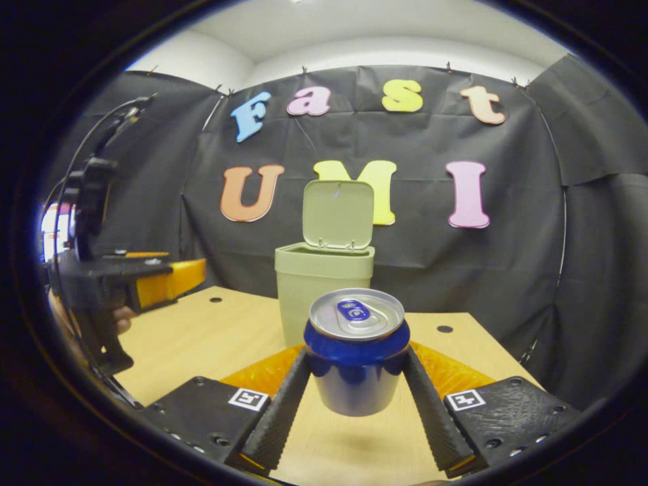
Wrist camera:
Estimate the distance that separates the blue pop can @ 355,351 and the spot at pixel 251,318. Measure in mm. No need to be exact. Around 673 mm.
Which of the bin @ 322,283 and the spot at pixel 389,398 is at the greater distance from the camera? The bin @ 322,283, I'd say.
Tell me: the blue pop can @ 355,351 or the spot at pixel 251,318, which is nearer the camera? The blue pop can @ 355,351.
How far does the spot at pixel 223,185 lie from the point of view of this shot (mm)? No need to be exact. Roughly 962 mm from the viewpoint.
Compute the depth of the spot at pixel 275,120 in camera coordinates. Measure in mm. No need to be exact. Roughly 948 mm.
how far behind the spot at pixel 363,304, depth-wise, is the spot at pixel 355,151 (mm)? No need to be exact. 735 mm.
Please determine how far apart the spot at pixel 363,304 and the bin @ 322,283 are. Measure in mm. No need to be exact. The distance is about 293 mm.
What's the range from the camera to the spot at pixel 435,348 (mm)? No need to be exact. Roughly 461 mm from the viewpoint.
